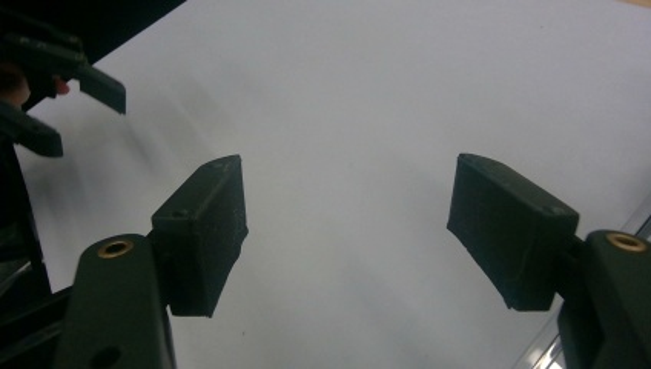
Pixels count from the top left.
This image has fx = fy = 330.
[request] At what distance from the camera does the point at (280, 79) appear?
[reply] 13.1 in
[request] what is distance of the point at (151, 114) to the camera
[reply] 14.3 in
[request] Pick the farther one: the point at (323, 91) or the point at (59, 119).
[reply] The point at (59, 119)
